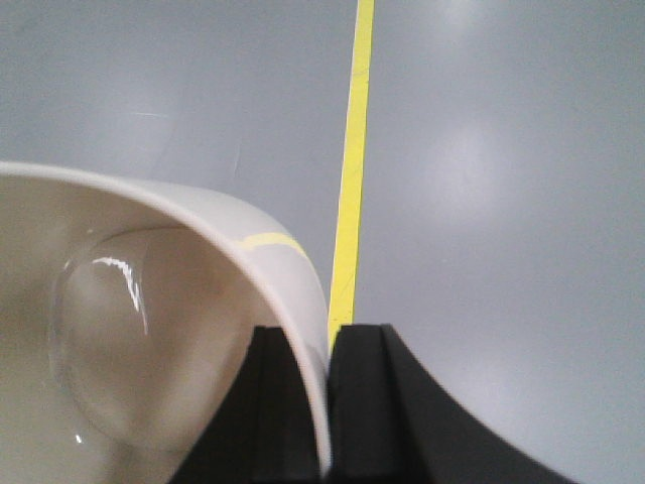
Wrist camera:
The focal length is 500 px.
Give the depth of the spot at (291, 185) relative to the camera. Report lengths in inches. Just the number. 52.4
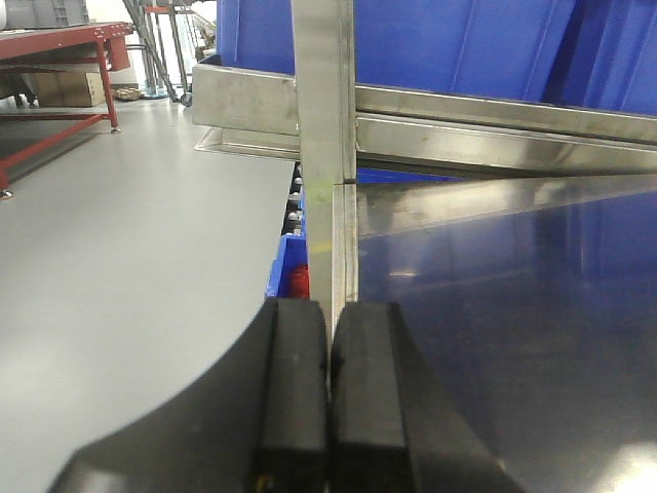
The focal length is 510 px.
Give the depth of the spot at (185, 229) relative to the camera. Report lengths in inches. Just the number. 86.5
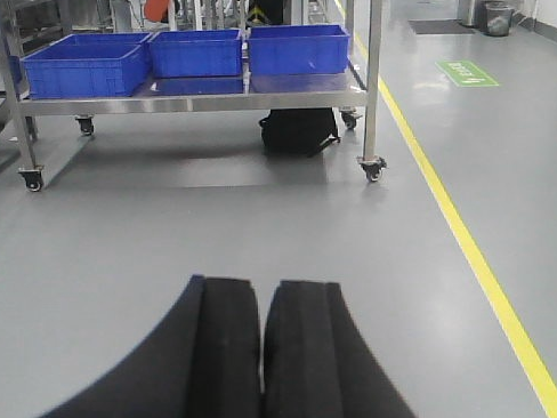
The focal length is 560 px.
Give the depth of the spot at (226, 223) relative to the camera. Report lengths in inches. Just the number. 81.3
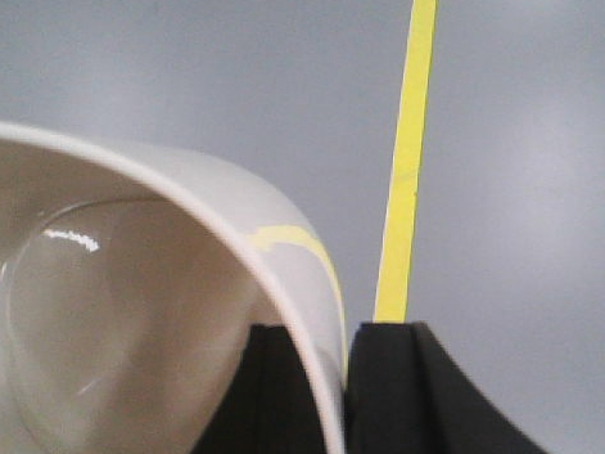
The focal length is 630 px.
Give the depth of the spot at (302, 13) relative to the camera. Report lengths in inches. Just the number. 60.4
